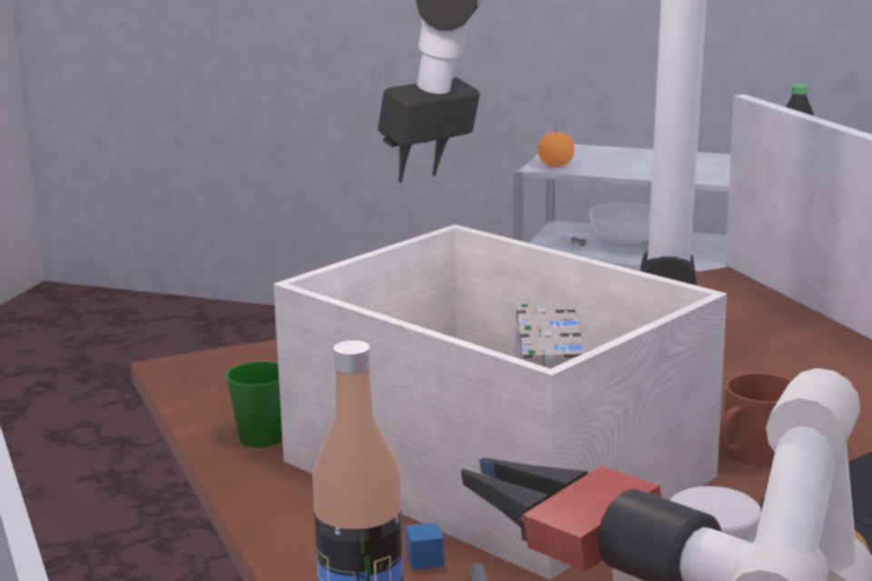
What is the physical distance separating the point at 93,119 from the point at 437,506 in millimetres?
3288

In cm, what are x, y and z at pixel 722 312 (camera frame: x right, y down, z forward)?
(31.1, 2.4, 155.5)

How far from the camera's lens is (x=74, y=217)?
15.304 ft

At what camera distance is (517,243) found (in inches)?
68.26

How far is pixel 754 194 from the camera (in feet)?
7.317

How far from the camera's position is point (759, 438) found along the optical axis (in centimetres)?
163.7

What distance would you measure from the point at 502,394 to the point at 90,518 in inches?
80.42

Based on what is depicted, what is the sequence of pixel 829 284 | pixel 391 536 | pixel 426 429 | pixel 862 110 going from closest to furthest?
pixel 391 536 < pixel 426 429 < pixel 829 284 < pixel 862 110

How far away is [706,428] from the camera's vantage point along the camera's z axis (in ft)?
5.198

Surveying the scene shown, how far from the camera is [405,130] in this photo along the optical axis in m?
1.810

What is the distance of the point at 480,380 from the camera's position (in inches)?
55.82

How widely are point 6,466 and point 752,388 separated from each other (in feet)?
2.887

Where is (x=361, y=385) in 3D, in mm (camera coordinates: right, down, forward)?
(-63, 80, 1202)

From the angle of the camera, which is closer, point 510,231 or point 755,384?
point 755,384

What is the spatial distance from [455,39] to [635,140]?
2.239 meters

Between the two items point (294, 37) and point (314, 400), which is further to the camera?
point (294, 37)

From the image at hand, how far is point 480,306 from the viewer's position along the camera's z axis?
5.922 feet
